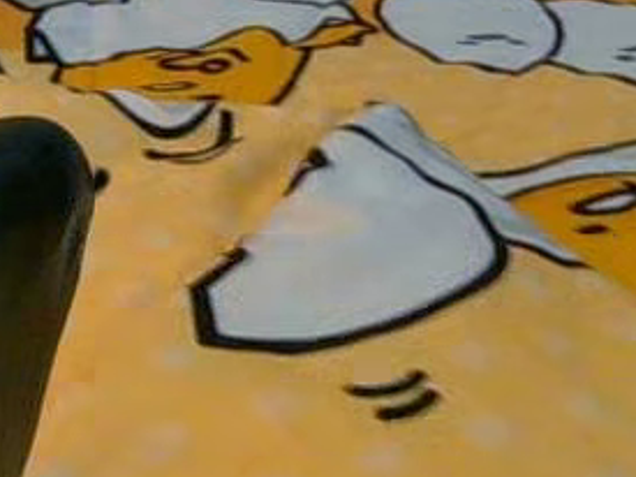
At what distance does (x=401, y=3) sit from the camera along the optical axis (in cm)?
58.0

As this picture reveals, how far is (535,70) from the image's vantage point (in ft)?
1.647

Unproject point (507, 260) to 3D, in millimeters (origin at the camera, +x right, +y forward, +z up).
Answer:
(60, 299, -6)

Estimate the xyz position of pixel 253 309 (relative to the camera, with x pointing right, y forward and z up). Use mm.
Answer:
(-19, 273, -20)

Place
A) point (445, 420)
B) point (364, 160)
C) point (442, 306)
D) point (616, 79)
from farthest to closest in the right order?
point (616, 79) → point (364, 160) → point (442, 306) → point (445, 420)

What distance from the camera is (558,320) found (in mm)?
276

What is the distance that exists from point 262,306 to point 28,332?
187mm

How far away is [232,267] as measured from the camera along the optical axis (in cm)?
28.8

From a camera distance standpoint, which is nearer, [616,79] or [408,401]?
[408,401]

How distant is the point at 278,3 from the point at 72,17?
0.126 meters

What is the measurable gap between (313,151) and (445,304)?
0.294ft

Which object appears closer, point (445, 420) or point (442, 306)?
point (445, 420)

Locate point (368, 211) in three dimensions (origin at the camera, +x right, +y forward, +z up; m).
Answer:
(0.017, 0.312, 0.009)

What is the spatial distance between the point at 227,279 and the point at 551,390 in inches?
3.83

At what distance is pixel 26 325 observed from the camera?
0.284 ft

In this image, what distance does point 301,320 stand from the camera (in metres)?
0.270

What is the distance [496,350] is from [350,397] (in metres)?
0.044

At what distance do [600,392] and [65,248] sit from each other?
188mm

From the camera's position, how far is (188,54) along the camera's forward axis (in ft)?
1.662

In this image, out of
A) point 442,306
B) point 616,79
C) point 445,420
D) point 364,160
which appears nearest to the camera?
point 445,420

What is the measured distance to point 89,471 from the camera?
0.763 feet

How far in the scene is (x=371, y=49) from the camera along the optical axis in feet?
1.708

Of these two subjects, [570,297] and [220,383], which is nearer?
[220,383]
